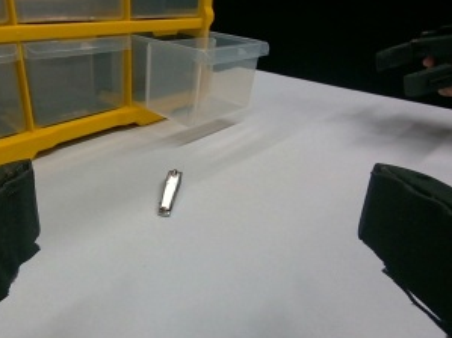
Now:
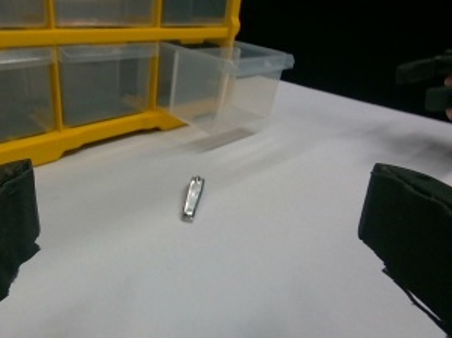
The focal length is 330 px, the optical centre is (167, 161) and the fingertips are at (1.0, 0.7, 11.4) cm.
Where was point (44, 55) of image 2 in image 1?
[8, 52]
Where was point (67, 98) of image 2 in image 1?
[37, 97]
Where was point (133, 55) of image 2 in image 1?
[104, 49]
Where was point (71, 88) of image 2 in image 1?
[42, 86]
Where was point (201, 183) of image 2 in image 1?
[179, 176]
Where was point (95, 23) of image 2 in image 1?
[62, 18]
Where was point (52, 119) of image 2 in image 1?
[22, 120]
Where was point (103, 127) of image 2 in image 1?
[78, 125]
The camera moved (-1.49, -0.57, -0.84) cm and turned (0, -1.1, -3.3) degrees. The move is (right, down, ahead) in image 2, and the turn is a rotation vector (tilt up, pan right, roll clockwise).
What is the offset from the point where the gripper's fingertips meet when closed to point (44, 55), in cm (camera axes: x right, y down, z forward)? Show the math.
Same point in image 1: (8, 52)
Lens distortion: small
Without the rotation = (8, 52) rotated by (0, 1.1, 3.3) degrees = (22, 44)
Disparity in x = 22 - 44 = -22 px
Pixels from centre = 22 - 167 = -145 px
Depth = (focal length * move right - pixels from centre * move ahead) / disparity = (330 * (-1.49) - (-145) * (-0.84)) / (-22) = (-491.7 - 121.8) / (-22) = -613.5 / (-22) = 27.9 cm
Right of the camera ~ -10.5 cm
Down from the camera ~ -9.1 cm
From the fingertips = (right, down, depth) - fingertips = (-10.5, -9.1, 27.9) - (1.0, 0.7, 11.4) = (-11.5, -9.8, 16.5) cm
Would the fingertips close on that exact spot? no
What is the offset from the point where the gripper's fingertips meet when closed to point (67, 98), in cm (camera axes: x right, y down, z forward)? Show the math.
Same point in image 1: (37, 97)
Lens distortion: small
Without the rotation = (37, 97) rotated by (0, 1.1, 3.3) degrees = (48, 90)
Disparity in x = 48 - 67 = -19 px
Pixels from centre = 48 - 167 = -119 px
Depth = (focal length * move right - pixels from centre * move ahead) / disparity = (330 * (-1.49) - (-119) * (-0.84)) / (-19) = (-491.7 - 99.96) / (-19) = -591.66 / (-19) = 31.1 cm
Right of the camera ~ -9.6 cm
Down from the camera ~ -6.0 cm
From the fingertips = (right, down, depth) - fingertips = (-9.6, -6.0, 31.1) - (1.0, 0.7, 11.4) = (-10.6, -6.7, 19.7) cm
Would the fingertips close on that exact spot? no
